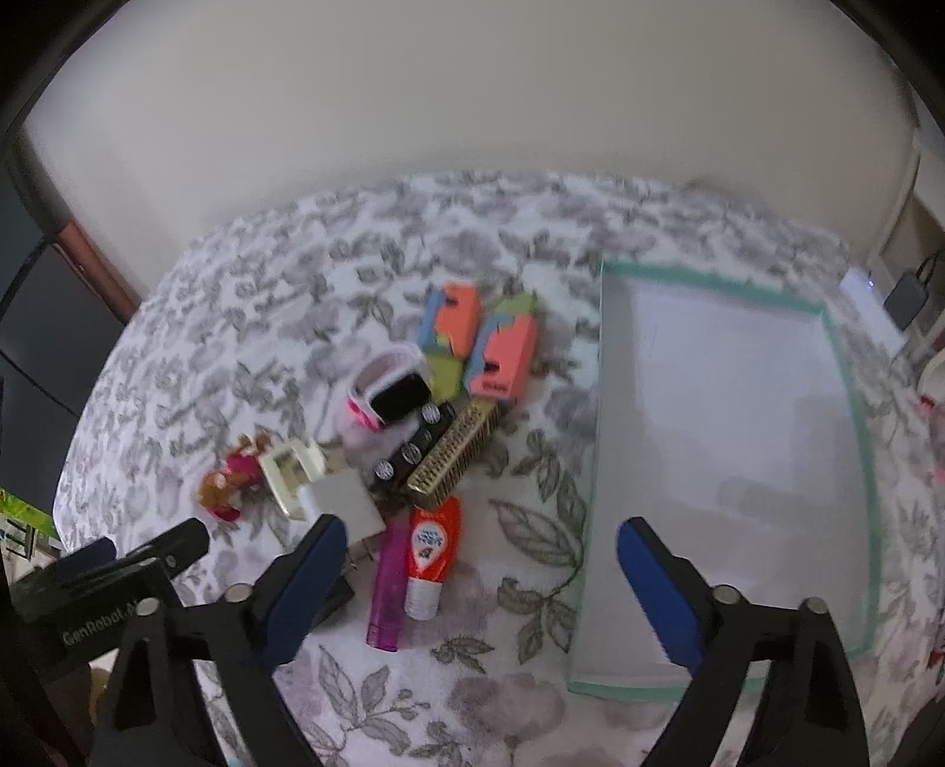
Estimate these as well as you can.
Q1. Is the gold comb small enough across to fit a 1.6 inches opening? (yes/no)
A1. Yes

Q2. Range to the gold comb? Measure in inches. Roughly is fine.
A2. 7 inches

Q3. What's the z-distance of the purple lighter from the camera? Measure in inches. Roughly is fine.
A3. 7 inches

